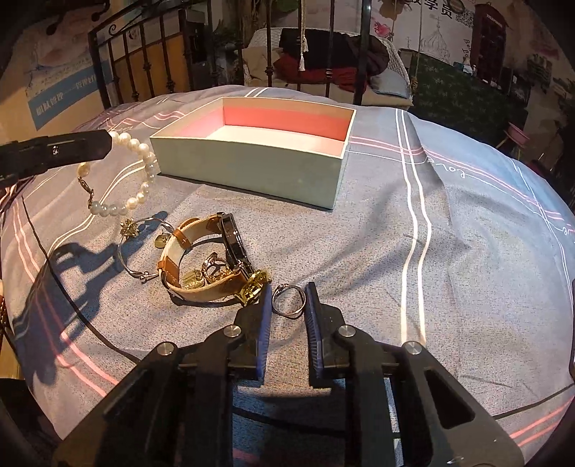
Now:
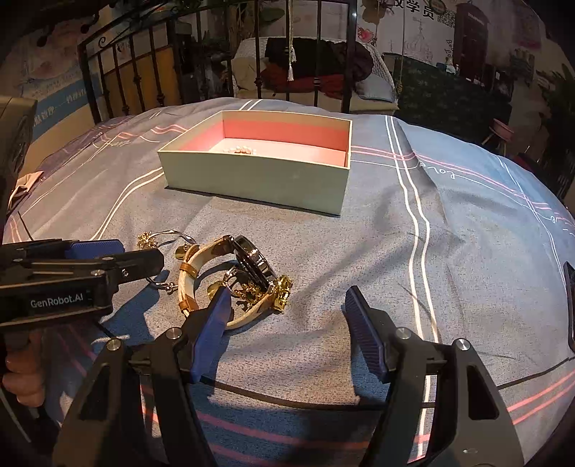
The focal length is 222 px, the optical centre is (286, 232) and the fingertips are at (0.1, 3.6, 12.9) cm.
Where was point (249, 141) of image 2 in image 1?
[249, 129]
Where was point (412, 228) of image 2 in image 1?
[410, 230]
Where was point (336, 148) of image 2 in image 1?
[335, 138]
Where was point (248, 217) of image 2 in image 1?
[233, 206]
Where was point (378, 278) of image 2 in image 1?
[364, 285]
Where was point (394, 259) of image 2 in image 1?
[385, 264]
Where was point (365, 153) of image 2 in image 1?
[370, 146]
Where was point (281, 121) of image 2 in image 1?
[283, 109]
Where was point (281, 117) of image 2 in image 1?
[283, 104]
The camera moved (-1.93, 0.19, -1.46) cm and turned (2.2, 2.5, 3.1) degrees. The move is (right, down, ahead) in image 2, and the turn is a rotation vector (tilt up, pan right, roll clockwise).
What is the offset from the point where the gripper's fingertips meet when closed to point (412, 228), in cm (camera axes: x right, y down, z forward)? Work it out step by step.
Same point in image 1: (410, 230)
Lens distortion: too large to triangulate
Estimated depth ≈ 16.3 cm
Right of the camera ≈ 10.4 cm
Down from the camera ≈ -0.3 cm
Offset = (right, down, depth) - fingertips = (10.4, -0.3, 16.3) - (0.1, 3.6, 12.9) = (10.3, -3.9, 3.4) cm
Would closing now pinch that exact spot? no
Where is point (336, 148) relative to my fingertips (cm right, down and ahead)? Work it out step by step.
Same point in image 1: (335, 138)
Lens distortion: too large to triangulate
Estimated depth ≈ 29.6 cm
Right of the camera ≈ 7.1 cm
Down from the camera ≈ -11.9 cm
Offset = (right, down, depth) - fingertips = (7.1, -11.9, 29.6) - (0.1, 3.6, 12.9) = (7.0, -15.5, 16.7) cm
Would closing now pinch that exact spot? no
